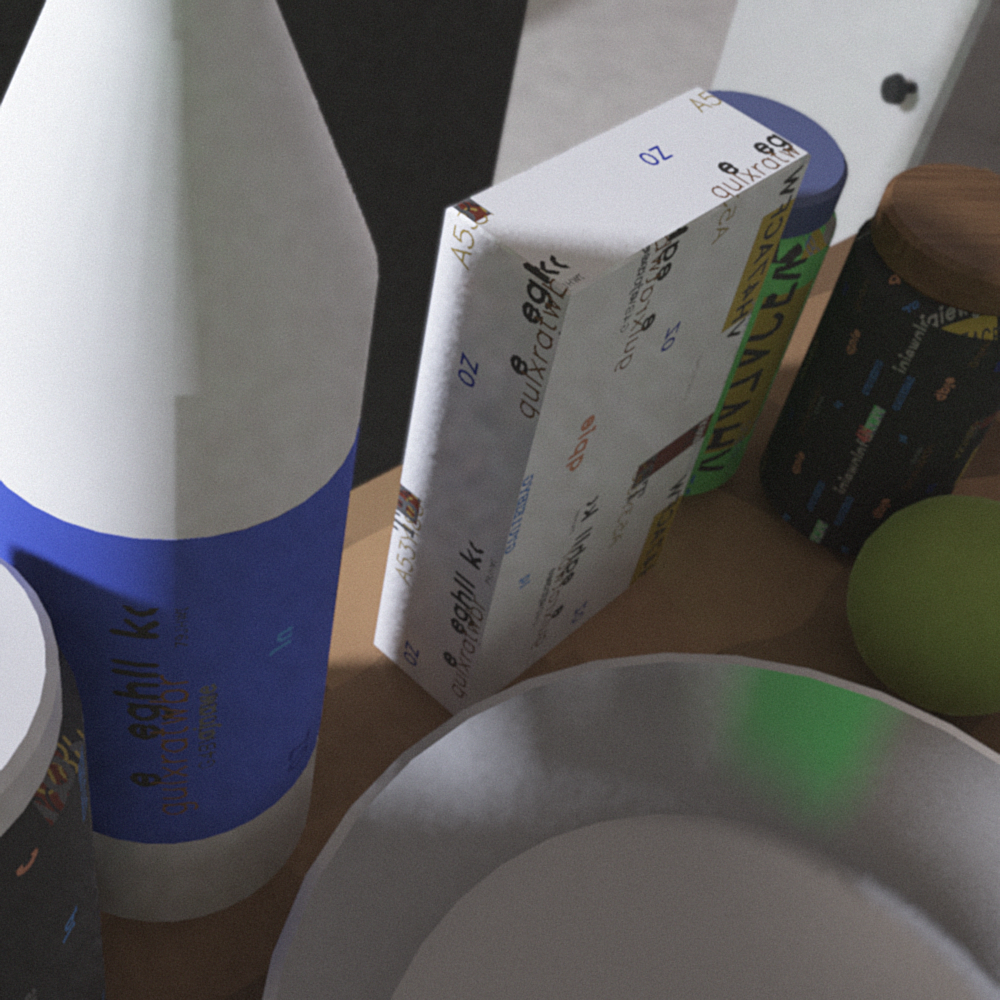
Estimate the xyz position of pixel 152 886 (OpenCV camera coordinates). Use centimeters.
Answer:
(-8.6, 9.6, 34.9)

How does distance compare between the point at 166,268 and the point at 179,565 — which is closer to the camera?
the point at 166,268

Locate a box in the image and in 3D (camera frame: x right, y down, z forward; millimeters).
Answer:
(573, 383), at (17, -27, 332)

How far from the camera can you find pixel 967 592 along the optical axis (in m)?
0.410

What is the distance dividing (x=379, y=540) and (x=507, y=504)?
11.9 cm

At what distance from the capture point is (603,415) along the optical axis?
35.9 cm

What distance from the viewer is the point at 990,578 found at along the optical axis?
411mm

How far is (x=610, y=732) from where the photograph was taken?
392 millimetres

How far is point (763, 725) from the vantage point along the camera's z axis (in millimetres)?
400

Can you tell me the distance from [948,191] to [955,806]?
0.603 ft

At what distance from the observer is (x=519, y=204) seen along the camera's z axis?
1.056 ft

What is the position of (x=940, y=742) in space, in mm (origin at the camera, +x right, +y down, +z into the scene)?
(122, 67, 392)

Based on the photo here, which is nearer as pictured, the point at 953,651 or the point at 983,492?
the point at 953,651

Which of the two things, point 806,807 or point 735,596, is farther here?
point 735,596

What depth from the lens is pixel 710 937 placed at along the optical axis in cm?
38.1

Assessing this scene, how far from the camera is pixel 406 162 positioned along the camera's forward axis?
91.5 cm

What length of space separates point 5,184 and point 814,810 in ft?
0.931

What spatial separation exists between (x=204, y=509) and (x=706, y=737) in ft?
0.644
